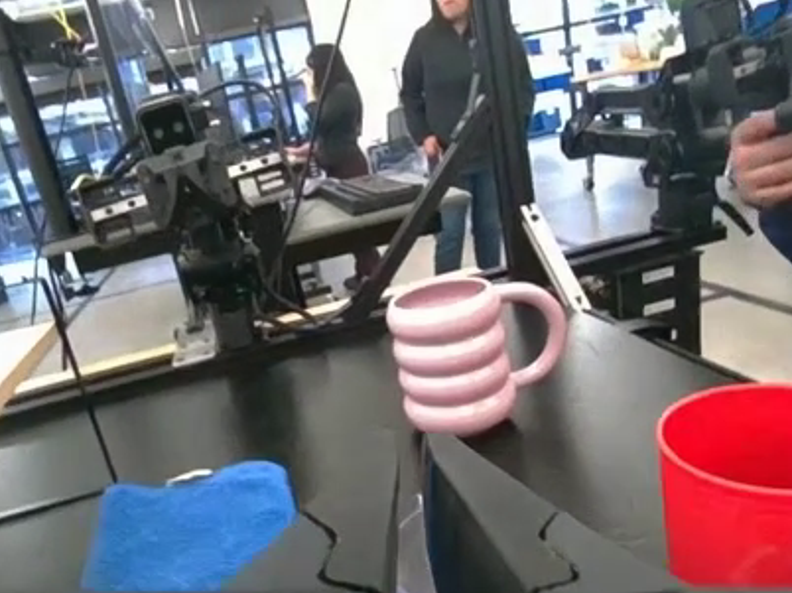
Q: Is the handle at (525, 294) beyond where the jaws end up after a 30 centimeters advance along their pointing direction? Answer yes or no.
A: yes
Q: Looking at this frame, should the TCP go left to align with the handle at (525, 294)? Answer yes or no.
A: no
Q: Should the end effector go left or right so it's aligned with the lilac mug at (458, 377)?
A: right
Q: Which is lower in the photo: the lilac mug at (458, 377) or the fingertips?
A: the fingertips
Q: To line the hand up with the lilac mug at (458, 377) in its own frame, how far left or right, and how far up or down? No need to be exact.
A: 7 centimeters to the right, 12 centimeters down
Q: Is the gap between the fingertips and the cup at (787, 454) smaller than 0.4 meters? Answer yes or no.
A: yes
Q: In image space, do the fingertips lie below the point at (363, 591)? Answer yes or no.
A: no
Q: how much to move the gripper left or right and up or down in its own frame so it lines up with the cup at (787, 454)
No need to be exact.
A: 19 centimeters to the right, 9 centimeters down
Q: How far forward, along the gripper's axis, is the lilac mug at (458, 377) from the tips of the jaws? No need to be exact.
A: about 33 centimeters
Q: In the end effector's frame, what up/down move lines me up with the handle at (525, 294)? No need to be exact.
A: 7 centimeters down
